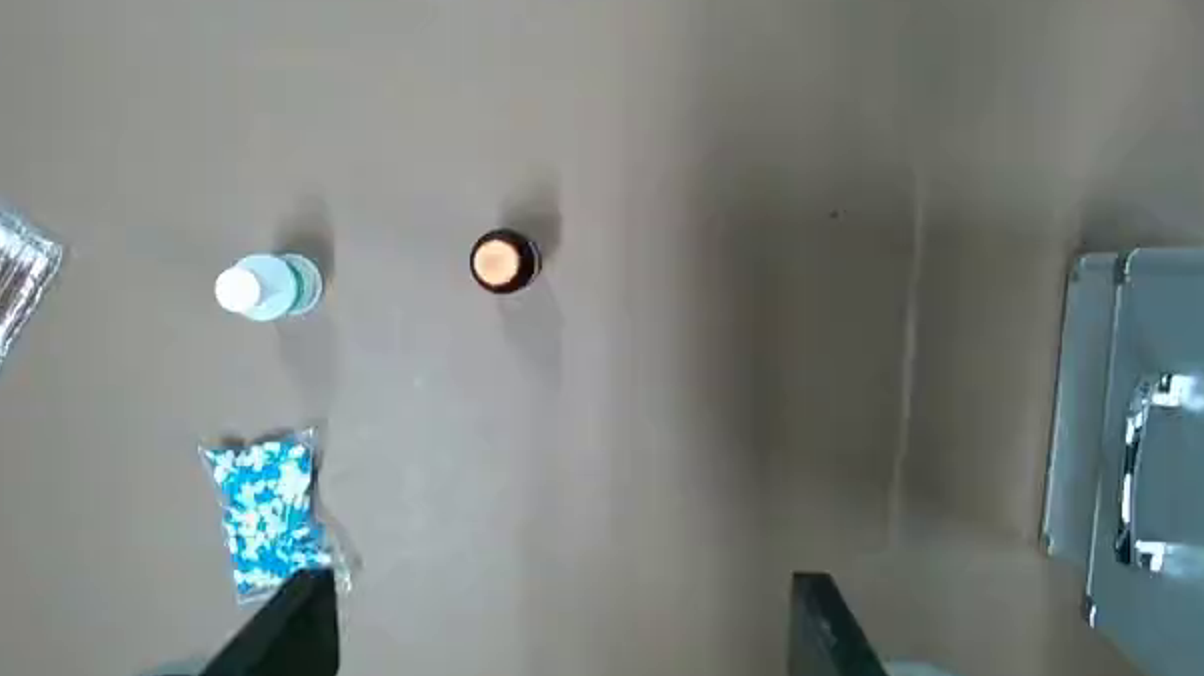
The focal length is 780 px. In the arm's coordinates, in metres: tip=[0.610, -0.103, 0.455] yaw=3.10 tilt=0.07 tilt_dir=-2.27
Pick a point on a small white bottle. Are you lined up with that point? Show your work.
Small white bottle: pixel (267, 287)
Spot straight below the gripper: (582, 358)
Error right in the image ≈ -0.210 m
Error up in the image ≈ 0.058 m
Image right, in the arm's axes = (cos(yaw), sin(yaw)) = (cos(3.10), sin(3.10)) = (-0.999, 0.042)
Image up, in the arm's axes = (-sin(yaw), cos(yaw)) = (-0.042, -0.999)
Move = error right × image right + error up × image up = -0.210 × (-0.999, 0.042) + 0.058 × (-0.042, -0.999) = (0.207, -0.067) m
Target = tip + move = (0.610, -0.103) + (0.207, -0.067) = (0.817, -0.170) m
Distance to move = √(0.207² + (-0.067)²) = 0.218 m
Lined up (within 0.02 m)? 0.218 ≥ 0.02, so no
